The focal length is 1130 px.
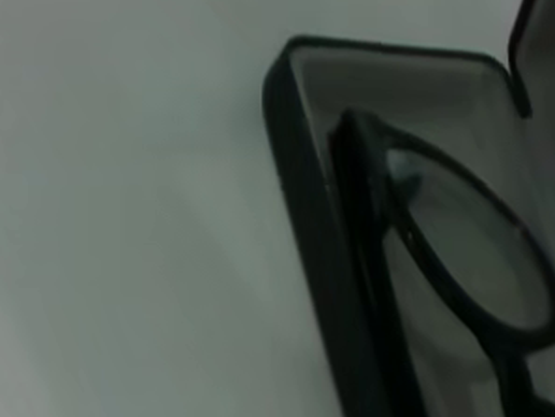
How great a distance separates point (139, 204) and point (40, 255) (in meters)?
0.026

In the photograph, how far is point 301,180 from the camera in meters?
0.244

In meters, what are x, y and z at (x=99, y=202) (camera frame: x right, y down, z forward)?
(-0.036, -0.001, 0.229)

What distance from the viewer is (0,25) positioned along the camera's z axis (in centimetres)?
24.3

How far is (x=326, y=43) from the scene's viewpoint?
256 mm

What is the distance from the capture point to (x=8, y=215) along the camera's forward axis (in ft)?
0.714

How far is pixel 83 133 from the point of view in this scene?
0.237 meters

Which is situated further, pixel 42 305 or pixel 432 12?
pixel 432 12

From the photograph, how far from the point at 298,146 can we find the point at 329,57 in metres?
0.023

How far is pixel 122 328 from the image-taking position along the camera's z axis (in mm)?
216

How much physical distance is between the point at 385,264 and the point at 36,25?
0.301 ft

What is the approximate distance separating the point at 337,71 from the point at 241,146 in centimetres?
2.7

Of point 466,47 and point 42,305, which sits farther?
point 466,47

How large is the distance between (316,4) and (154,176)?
7.1 centimetres

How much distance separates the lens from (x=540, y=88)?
25.7 centimetres

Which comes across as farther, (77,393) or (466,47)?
(466,47)

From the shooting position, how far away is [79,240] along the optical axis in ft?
0.728

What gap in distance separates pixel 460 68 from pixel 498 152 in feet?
0.072

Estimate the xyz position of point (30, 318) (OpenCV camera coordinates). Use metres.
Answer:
(-0.046, 0.020, 0.208)

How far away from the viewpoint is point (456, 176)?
0.817 feet

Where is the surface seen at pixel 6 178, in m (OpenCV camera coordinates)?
(-0.053, -0.006, 0.222)
